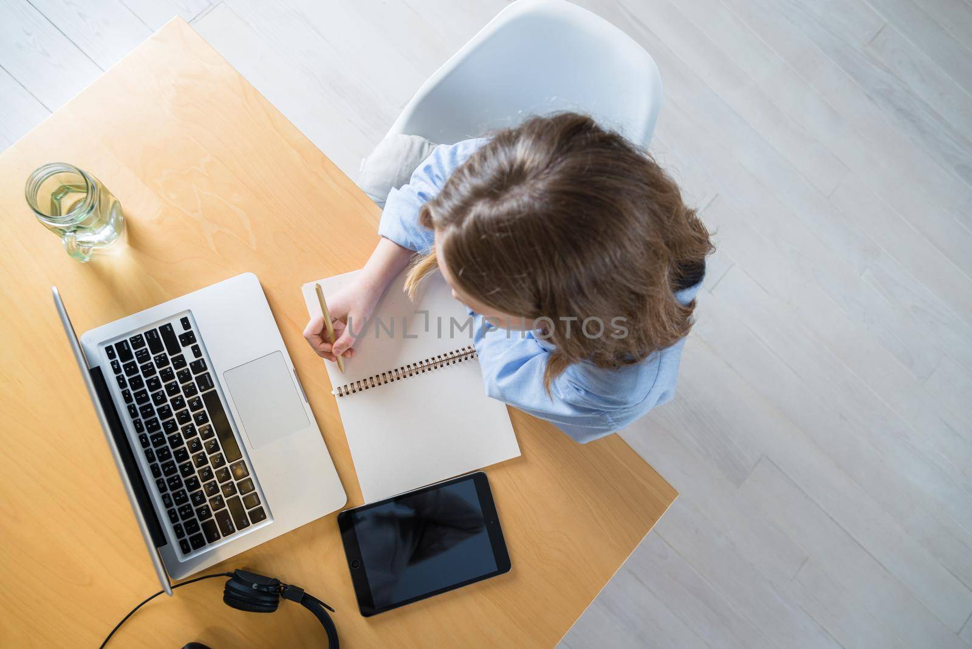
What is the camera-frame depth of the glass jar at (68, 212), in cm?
69.2
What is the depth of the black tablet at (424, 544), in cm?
72.3
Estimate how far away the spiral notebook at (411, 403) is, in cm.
74.3
